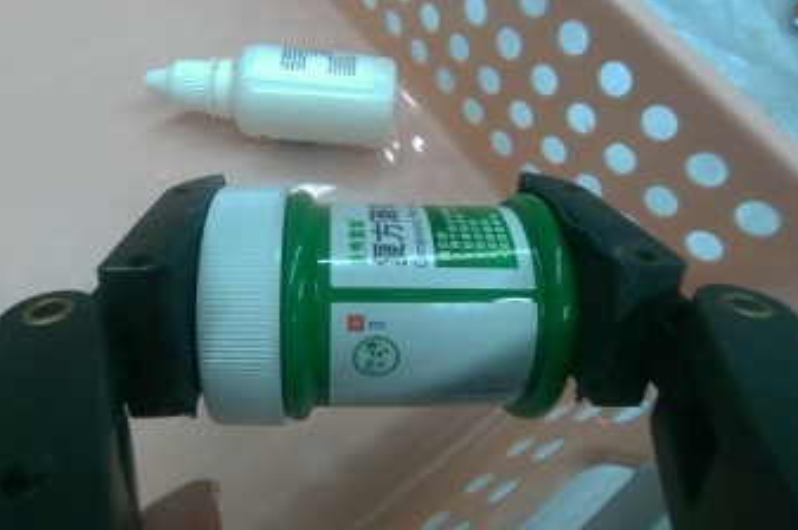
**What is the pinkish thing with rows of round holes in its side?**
It is a plastic basket.

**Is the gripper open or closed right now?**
Closed around a jar

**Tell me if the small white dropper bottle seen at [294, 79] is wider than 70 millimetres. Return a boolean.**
False

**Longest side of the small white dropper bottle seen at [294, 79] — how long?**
Around 84 millimetres, longest side.

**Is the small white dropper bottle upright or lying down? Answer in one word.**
Lying

